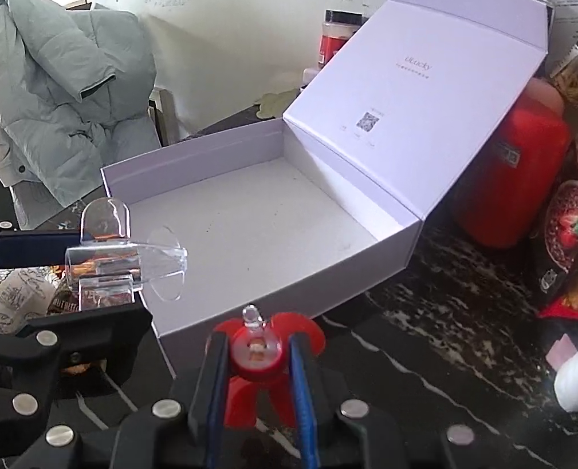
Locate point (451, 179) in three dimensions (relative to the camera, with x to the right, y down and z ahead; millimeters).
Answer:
(137, -47, 272)

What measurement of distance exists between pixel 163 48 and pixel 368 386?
0.93m

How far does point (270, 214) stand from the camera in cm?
36.2

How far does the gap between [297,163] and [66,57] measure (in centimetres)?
64.7

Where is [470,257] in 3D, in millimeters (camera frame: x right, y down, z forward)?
(190, 22, 333)

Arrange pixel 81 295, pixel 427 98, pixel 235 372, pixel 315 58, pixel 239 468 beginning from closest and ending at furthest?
1. pixel 235 372
2. pixel 81 295
3. pixel 239 468
4. pixel 427 98
5. pixel 315 58

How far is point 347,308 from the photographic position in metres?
0.28

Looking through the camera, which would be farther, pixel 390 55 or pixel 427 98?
pixel 390 55

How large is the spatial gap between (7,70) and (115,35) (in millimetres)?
313

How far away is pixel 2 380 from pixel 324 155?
1.131 ft

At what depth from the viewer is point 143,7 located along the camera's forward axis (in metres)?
0.76

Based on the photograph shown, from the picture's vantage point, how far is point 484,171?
0.990ft

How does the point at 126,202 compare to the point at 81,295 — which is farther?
the point at 126,202

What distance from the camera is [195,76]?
2.649 feet

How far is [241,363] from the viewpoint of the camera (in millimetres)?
108

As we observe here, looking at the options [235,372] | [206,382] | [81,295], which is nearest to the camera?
[206,382]

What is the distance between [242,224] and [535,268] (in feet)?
1.02

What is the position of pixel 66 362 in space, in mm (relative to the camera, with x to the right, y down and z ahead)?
(-73, 42, 94)

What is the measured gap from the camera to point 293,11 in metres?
0.56

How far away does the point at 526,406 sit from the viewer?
21.2cm

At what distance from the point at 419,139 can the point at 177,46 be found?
0.74 meters

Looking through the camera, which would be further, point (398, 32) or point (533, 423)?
point (398, 32)

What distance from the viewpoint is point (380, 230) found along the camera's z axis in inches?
13.01
